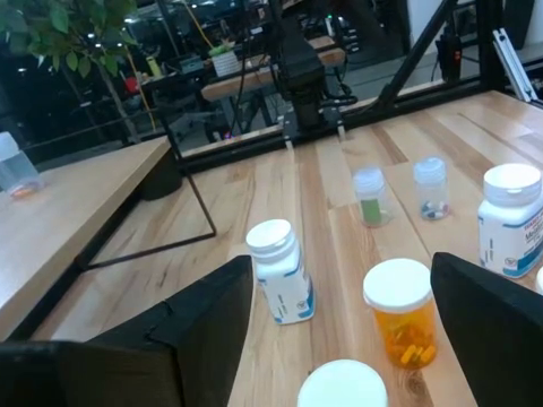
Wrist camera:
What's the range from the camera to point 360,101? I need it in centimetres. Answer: It's 75.5 centimetres away.
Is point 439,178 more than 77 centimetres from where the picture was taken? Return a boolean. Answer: False
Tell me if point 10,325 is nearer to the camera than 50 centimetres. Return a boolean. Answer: True
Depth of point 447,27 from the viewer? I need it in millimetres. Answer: 750 millimetres, roughly.
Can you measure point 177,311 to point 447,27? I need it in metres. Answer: Approximately 0.880 metres.
